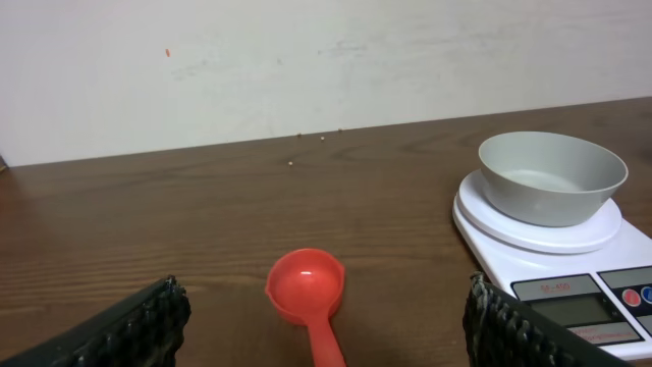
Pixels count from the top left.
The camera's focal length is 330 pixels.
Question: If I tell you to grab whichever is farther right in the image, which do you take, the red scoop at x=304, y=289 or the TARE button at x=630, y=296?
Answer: the TARE button

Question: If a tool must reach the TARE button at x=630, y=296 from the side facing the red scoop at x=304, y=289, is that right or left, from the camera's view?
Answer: left

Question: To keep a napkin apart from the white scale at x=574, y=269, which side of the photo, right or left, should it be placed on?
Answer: left

